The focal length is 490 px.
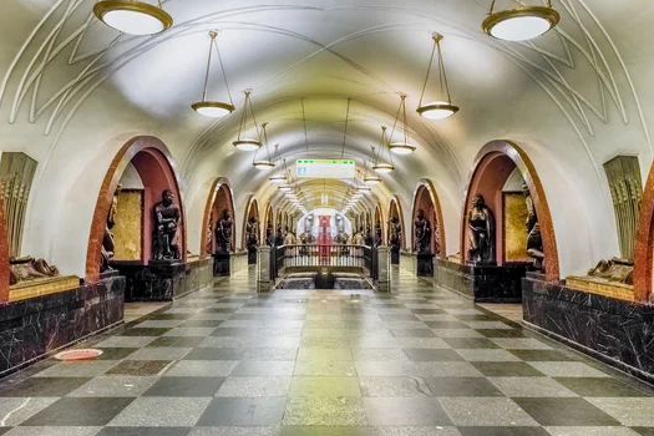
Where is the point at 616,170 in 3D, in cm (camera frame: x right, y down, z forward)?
(400, -66, 676)

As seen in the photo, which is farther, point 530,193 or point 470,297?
point 470,297

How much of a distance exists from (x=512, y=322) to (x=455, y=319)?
35.5 inches

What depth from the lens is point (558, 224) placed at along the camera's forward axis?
7.80 meters

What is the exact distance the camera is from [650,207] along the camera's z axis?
4983 mm

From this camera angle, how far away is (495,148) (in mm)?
9424

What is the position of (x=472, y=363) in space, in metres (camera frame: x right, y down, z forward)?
(1.58, 1.57, 5.29)

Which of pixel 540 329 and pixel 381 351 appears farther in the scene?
pixel 540 329

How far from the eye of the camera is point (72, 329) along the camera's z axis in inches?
245

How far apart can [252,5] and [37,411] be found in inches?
224

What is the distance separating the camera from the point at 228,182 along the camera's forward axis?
54.2 ft

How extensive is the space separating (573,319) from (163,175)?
8273 millimetres

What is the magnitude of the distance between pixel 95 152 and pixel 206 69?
237 cm

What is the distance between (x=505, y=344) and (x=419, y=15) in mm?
4758

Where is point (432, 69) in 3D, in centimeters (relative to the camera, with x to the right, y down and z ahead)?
(190, -268, 883)

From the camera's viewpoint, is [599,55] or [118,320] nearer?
[599,55]

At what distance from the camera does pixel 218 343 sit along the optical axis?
6212 mm

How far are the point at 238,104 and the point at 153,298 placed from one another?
185 inches

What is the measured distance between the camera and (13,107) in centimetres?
597

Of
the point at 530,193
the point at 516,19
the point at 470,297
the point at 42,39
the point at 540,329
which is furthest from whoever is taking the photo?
the point at 470,297

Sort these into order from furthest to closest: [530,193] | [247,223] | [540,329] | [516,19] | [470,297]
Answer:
[247,223], [470,297], [530,193], [540,329], [516,19]

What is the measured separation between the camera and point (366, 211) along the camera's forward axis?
36.4 m

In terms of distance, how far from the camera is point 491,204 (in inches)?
429
